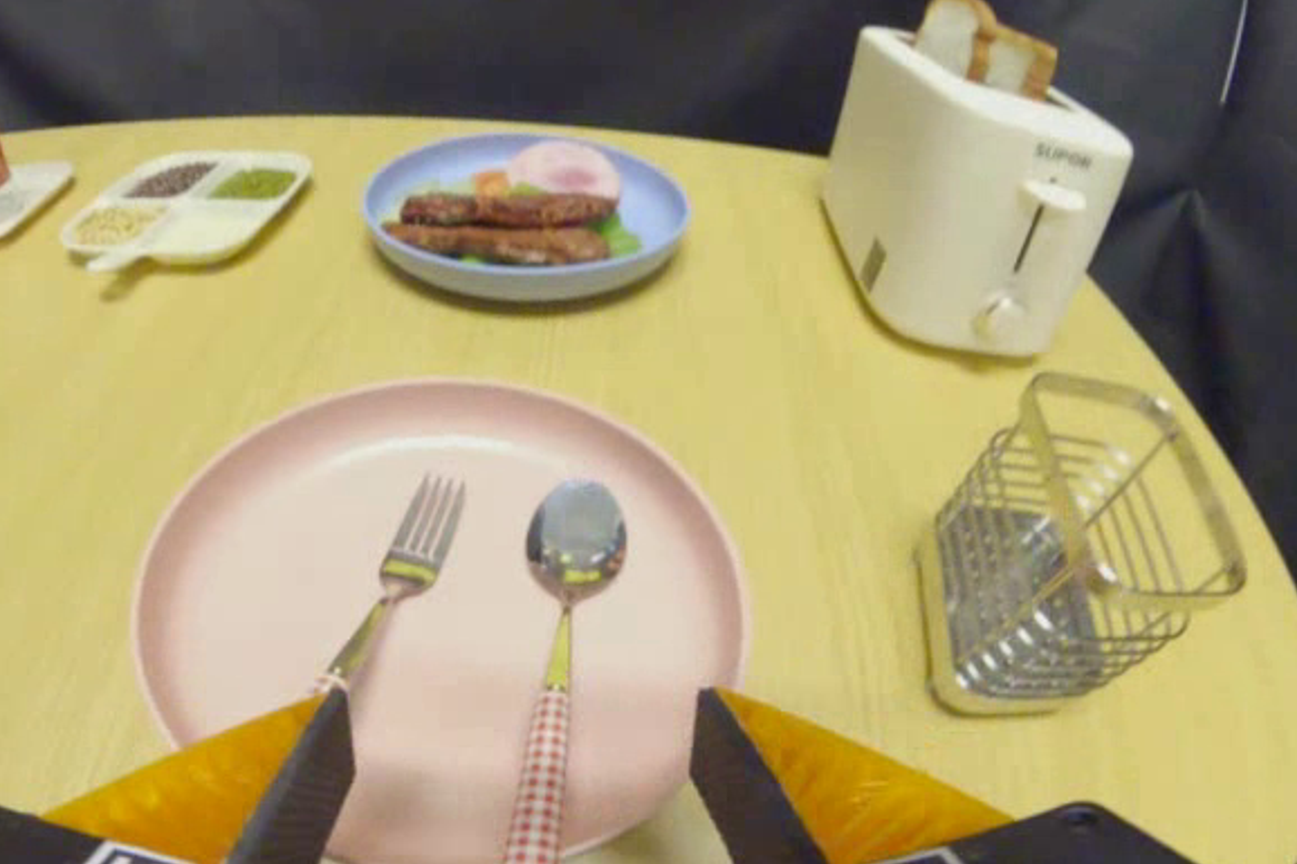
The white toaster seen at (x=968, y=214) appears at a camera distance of 31.5 cm.
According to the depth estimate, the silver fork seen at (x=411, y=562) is 24.6 cm from the camera.
